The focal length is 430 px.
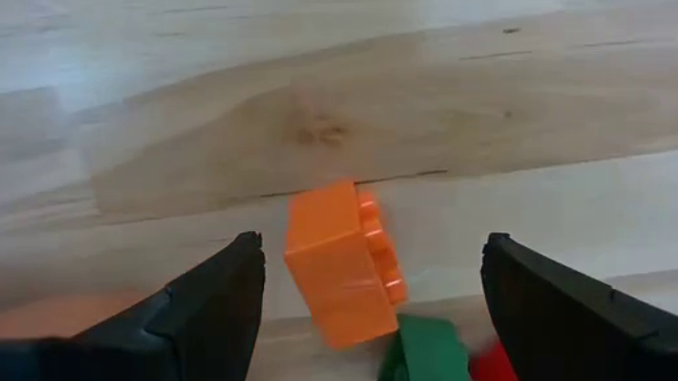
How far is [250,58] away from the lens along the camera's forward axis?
0.109m

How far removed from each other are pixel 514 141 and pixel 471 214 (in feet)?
0.083

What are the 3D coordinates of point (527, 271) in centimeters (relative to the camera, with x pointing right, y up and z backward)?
(3.7, -1.6, -8.4)

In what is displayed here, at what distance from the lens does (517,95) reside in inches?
4.53

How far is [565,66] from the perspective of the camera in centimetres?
11.2

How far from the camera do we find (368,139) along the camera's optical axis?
11.9 cm

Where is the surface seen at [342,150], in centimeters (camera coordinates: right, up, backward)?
(0.1, 1.1, -12.0)

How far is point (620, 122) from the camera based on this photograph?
0.391ft

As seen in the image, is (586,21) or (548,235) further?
(548,235)

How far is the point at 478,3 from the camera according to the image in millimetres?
105

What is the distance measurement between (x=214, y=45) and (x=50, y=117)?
50 mm

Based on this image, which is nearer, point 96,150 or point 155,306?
point 155,306

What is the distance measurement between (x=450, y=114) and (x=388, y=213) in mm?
34

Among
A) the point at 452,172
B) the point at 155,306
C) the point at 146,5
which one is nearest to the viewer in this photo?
the point at 155,306

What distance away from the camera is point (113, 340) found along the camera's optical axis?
5.8 centimetres

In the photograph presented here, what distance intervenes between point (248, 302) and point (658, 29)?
0.123m

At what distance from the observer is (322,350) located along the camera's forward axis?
0.153 meters

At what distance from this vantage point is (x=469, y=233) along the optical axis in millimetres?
133

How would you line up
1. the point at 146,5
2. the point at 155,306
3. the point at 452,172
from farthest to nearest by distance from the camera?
the point at 452,172 → the point at 146,5 → the point at 155,306

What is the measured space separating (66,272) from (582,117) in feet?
0.537

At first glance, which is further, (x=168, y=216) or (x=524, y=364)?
(x=168, y=216)

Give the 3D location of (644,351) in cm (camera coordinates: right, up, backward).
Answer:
(4.1, -2.1, -5.7)

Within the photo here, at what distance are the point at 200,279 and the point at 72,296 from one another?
89mm
